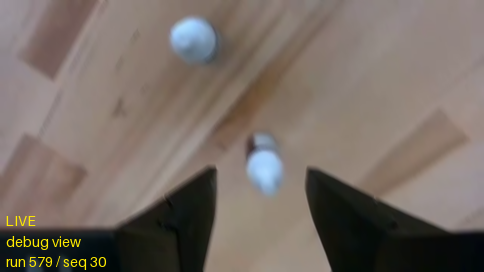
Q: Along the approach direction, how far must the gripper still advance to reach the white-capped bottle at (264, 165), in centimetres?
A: 1.2 cm
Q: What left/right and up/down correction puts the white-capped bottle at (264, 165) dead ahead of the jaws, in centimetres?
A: 0.0 cm left; 0.2 cm up
